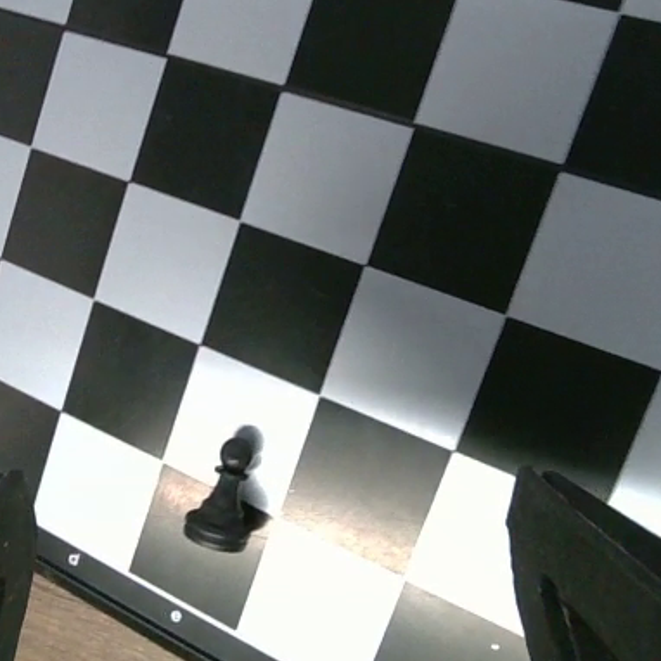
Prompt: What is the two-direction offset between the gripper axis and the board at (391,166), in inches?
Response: Right: 1.0 inches, then up: 1.1 inches.

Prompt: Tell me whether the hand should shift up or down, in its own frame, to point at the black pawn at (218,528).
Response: Down.

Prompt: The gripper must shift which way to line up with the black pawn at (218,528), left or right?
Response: Left.

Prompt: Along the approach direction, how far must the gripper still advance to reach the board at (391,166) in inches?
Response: 2.9 inches.

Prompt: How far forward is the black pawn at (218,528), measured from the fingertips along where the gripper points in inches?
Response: 1.6 inches.

